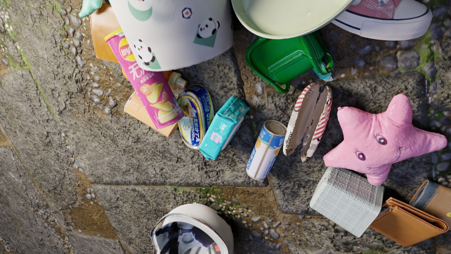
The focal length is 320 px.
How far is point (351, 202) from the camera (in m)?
0.608
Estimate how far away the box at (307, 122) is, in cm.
62.6
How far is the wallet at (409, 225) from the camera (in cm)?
63.2
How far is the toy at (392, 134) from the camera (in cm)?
58.0
